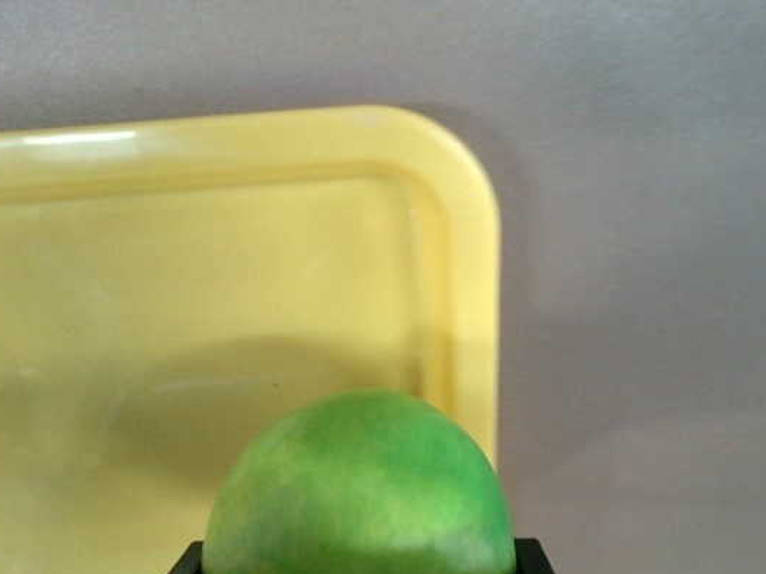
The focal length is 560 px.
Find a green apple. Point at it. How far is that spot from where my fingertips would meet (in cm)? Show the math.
Where the fingertips would meet: at (366, 555), depth ≈ 16.4 cm
Green apple: at (356, 523), depth ≈ 11.9 cm
Forward = object depth - fingertip depth = 11.9 - 16.4 = -4.5 cm
Right of the fingertips ≈ 0.1 cm
Down from the fingertips ≈ -2.3 cm
Distance = sqrt(forward^2 + right^2 + down^2) = sqrt((-4.5)^2 + 0.1^2 + (-2.3)^2) = 5.1 cm
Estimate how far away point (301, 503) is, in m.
0.121
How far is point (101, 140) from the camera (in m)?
0.153
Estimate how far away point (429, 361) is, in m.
0.208
